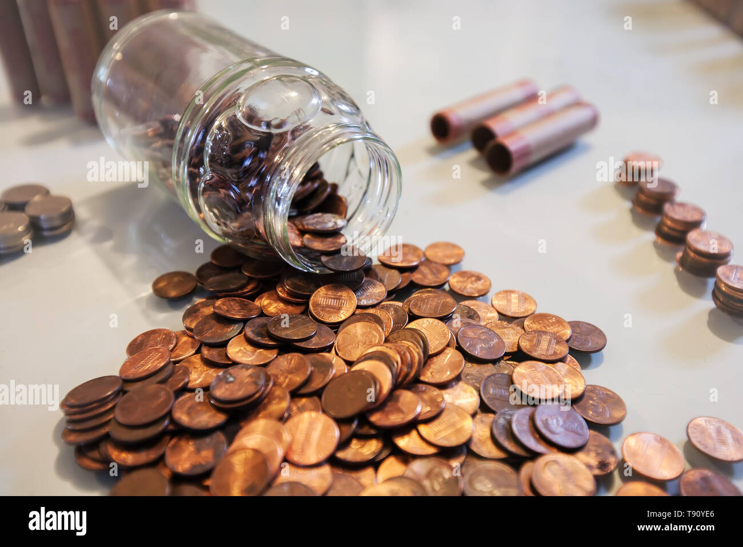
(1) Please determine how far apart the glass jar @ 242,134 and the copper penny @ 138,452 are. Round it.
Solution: approx. 11 centimeters
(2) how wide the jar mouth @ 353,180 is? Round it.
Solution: approx. 6 centimeters
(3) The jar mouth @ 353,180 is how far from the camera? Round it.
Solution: approx. 36 centimeters
